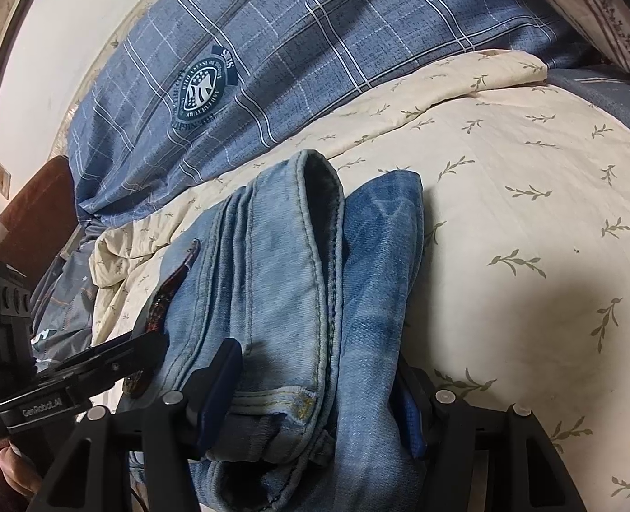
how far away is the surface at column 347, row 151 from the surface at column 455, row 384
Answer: Estimated: 23.5 cm.
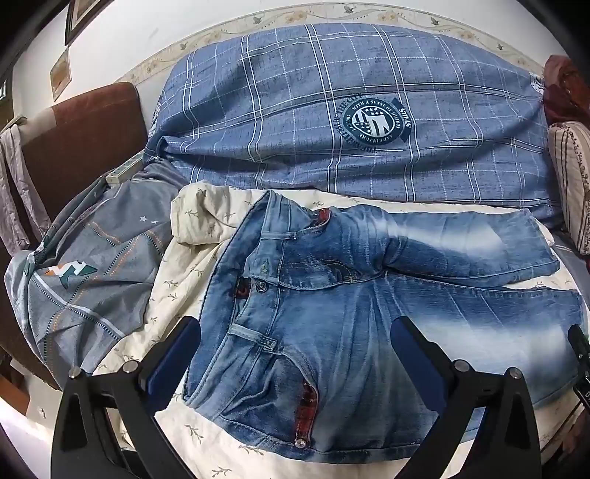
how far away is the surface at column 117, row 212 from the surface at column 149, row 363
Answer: Estimated: 42.9 cm.
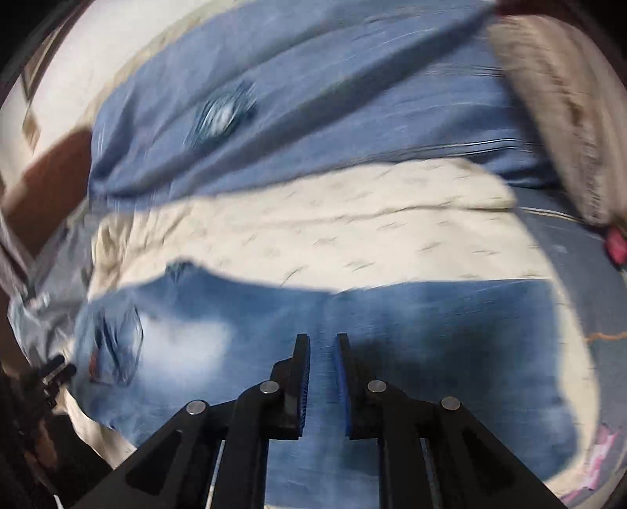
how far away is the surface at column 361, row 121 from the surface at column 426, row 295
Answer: Estimated: 29.9 cm.
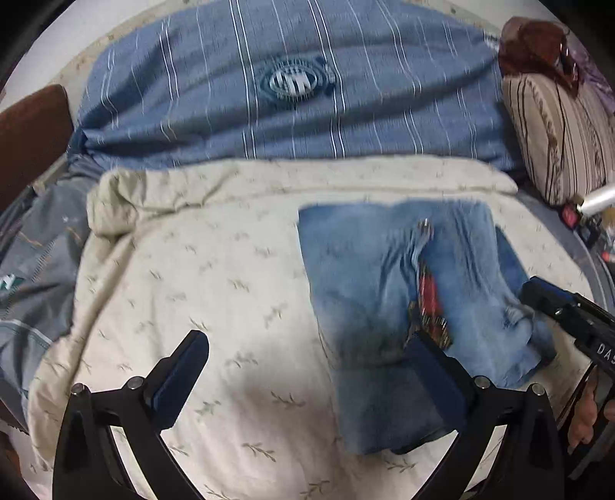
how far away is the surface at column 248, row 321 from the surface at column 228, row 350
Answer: Estimated: 3.2 cm.
